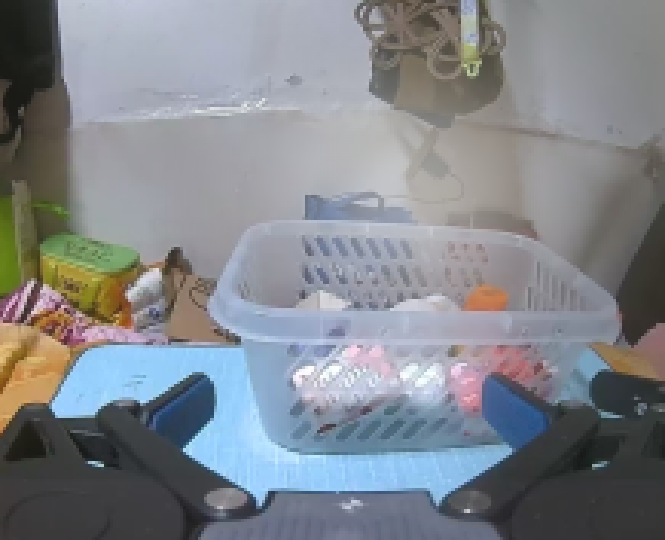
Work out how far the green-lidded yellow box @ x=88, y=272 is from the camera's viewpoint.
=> approximately 87.7 cm
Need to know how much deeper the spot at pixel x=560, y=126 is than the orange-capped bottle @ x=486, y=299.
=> approximately 61.9 cm
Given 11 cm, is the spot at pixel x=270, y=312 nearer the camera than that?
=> no
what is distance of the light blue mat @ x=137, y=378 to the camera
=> approximately 34.8 cm
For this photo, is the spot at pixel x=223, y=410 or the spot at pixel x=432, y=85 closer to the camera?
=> the spot at pixel x=223, y=410
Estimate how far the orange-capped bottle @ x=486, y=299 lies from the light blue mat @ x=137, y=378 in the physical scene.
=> approximately 32.6 cm
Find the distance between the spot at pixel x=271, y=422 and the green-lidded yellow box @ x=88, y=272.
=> approximately 82.2 cm
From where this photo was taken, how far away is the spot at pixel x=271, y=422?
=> approximately 27.7 cm
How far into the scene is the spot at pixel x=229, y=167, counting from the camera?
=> approximately 97.7 cm
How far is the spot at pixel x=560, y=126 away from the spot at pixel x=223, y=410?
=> approximately 108.6 cm
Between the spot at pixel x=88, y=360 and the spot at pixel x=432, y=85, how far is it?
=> approximately 71.1 cm
